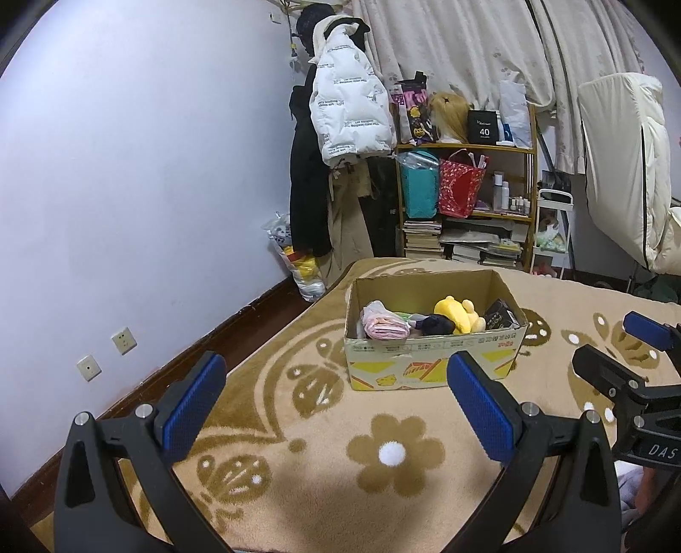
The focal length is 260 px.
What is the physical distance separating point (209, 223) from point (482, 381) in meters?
1.18

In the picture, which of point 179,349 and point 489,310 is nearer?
point 489,310

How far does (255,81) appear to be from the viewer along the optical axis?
104.7 cm

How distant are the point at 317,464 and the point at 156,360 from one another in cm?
99.1

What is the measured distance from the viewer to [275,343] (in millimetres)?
492

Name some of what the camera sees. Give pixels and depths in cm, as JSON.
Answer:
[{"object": "beige blanket", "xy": [324, 430], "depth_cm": 30.2}]

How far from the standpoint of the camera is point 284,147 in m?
1.30

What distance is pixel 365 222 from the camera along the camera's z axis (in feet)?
4.24

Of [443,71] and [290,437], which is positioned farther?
[443,71]

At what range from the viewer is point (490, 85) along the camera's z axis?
855 mm

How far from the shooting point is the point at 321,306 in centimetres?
59.2

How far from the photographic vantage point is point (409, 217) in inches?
48.02

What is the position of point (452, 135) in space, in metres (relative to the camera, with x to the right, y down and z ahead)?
(0.544, -0.673, 1.018)

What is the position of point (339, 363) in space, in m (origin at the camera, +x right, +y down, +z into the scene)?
(0.005, 0.142, 0.424)

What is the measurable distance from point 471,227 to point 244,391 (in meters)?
1.24

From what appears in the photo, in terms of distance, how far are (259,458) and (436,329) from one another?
0.28 metres

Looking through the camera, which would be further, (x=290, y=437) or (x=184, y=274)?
(x=184, y=274)

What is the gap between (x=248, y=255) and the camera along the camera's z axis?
1249 mm
